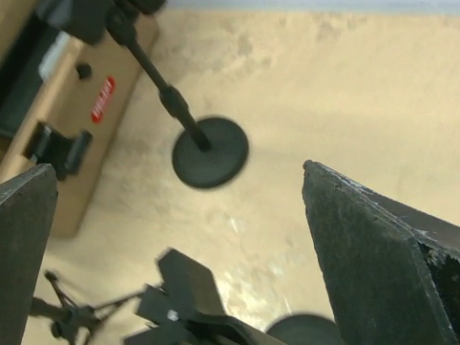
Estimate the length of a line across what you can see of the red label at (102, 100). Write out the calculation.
True size ≈ 7.8 cm
Edge pixels: (93, 122), (113, 77)
Size in pixels = sqrt((113 - 93)^2 + (122 - 77)^2) = 49 px
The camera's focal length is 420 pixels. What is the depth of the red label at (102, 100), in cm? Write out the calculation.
Distance from the camera = focal length * true size / size in pixels = 420 * 7.8 / 49 = 66.9 cm
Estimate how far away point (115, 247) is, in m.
0.559
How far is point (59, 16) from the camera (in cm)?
33.7
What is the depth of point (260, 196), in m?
0.517
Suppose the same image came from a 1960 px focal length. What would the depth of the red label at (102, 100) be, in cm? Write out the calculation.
Distance from the camera = focal length * true size / size in pixels = 1960 * 7.8 / 49 = 312.0 cm
